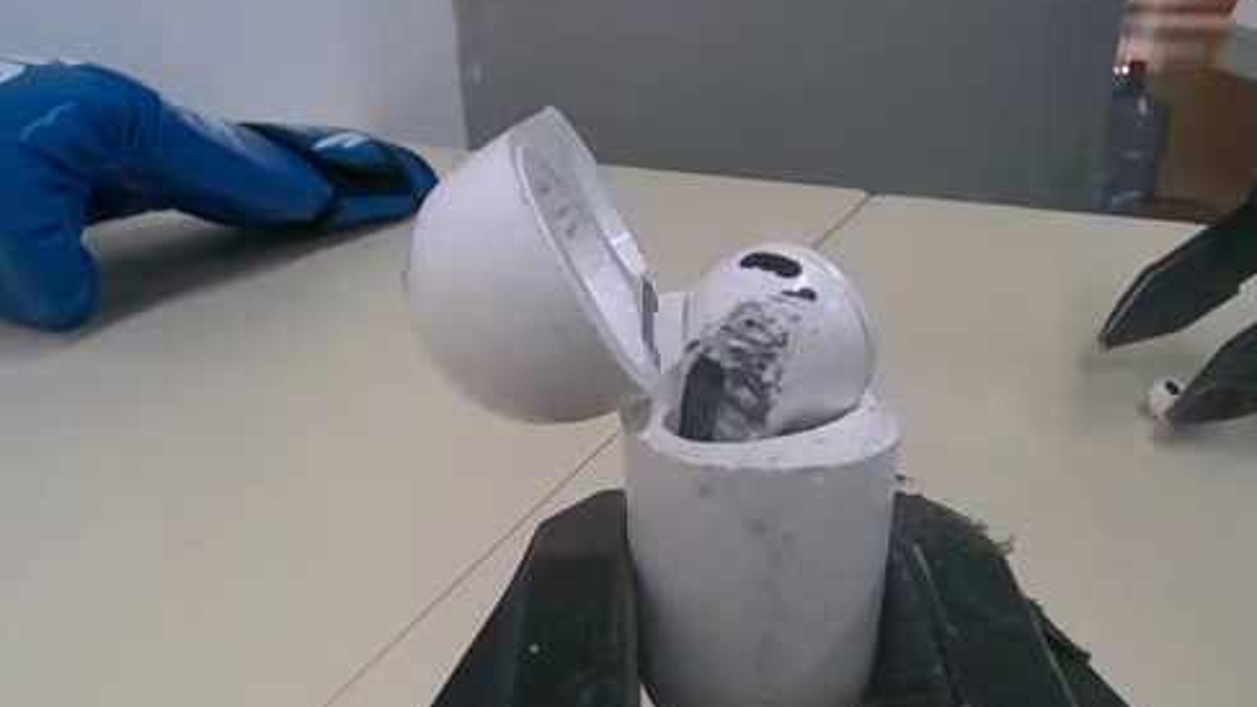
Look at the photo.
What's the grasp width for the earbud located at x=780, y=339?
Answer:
1.4cm.
